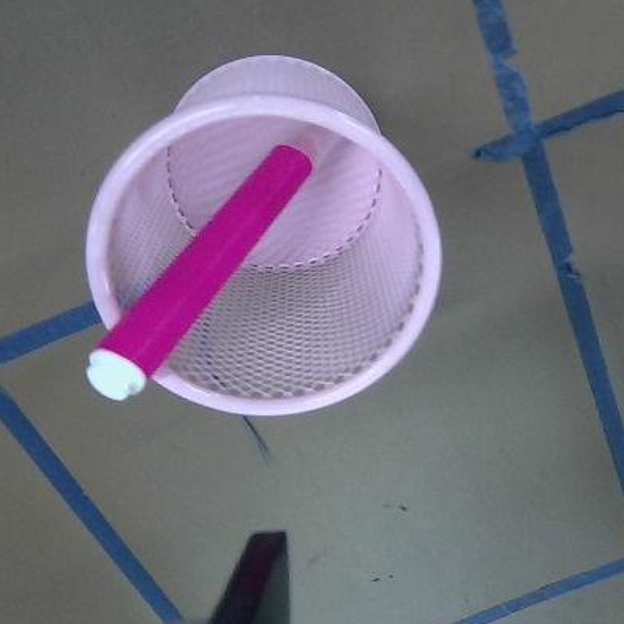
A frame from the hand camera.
Relative to where the gripper currently aims, the cup at (416, 253) lies 1.0 cm left and 6.3 cm up.
Counting only the direction the gripper points, the cup at (416, 253) is ahead of the jaw tips by 5.6 cm.
